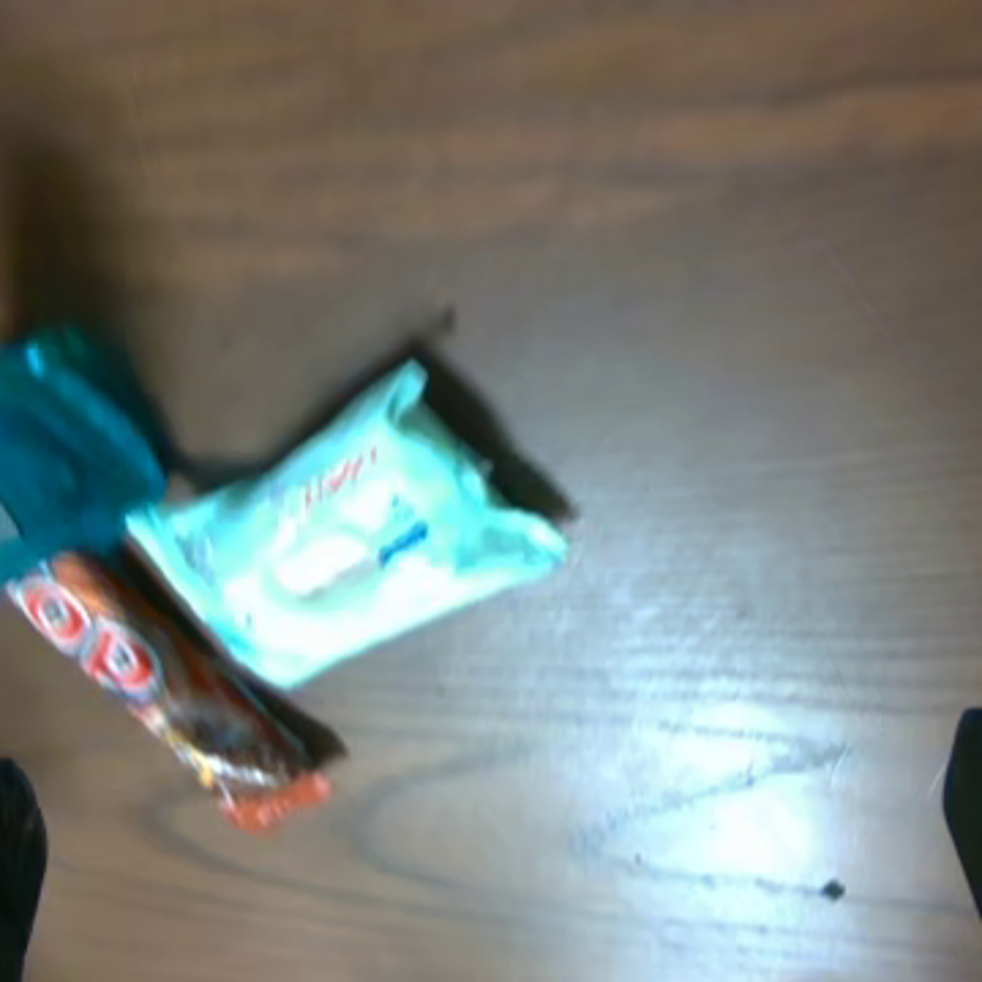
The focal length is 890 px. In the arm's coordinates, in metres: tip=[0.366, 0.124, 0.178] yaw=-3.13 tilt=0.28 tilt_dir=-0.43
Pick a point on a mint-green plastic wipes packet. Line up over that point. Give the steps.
Mint-green plastic wipes packet: pixel (339, 549)
Going straight down, the gripper lands at: (625, 416)
Error right in the image ≈ -0.082 m
Error up in the image ≈ -0.040 m
Image right, in the arm's axes = (cos(yaw), sin(yaw)) = (cos(-3.13), sin(-3.13)) = (-1.000, -0.012)
Image up, in the arm's axes = (-sin(yaw), cos(yaw)) = (0.012, -1.000)
Move = error right × image right + error up × image up = -0.082 × (-1.000, -0.012) + (-0.040) × (0.012, -1.000) = (0.082, 0.041) m
New position = tip + move = (0.366, 0.124) + (0.082, 0.041) = (0.448, 0.165) m
Distance to move = √(0.082² + 0.041²) = 0.092 m
Lined up before moving (within 0.02 m)? 0.092 ≥ 0.02, so no
